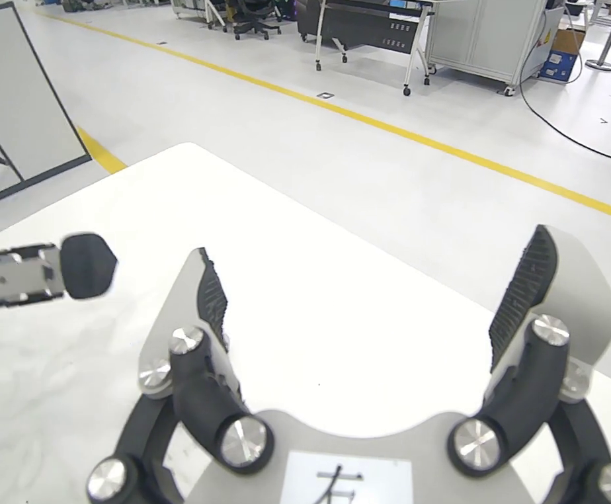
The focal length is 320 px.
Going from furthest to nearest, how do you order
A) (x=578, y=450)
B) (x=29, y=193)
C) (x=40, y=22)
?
1. (x=40, y=22)
2. (x=29, y=193)
3. (x=578, y=450)

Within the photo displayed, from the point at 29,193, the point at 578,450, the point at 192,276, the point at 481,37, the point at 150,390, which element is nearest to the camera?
the point at 578,450

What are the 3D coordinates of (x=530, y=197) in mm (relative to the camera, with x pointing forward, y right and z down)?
(1560, 1256, -300)

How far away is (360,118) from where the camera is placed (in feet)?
7.81

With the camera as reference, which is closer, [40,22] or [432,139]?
[432,139]

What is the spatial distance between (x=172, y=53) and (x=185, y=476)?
469.4cm

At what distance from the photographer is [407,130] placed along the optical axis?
217.5cm

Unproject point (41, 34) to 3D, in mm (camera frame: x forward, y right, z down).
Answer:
(4600, -3923, -3171)

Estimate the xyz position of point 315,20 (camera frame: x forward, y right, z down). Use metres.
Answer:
(3.569, 0.122, -2.800)

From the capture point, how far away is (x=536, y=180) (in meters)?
1.66

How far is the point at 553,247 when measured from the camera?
0.08 m

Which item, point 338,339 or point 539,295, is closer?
point 539,295

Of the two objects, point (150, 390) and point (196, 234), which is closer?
point (150, 390)

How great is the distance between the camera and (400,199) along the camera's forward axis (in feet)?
5.51

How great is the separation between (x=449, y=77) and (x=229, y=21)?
139.70 inches

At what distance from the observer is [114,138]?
245.9 centimetres

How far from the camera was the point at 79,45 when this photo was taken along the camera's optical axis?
4.31m

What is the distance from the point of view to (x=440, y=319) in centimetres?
38.6

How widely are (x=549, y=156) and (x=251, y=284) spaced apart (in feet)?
7.41

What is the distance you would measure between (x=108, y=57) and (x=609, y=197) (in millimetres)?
5245

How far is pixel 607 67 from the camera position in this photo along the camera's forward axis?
271.0 centimetres

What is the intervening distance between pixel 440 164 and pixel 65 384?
197.6cm

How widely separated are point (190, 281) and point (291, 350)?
0.990ft
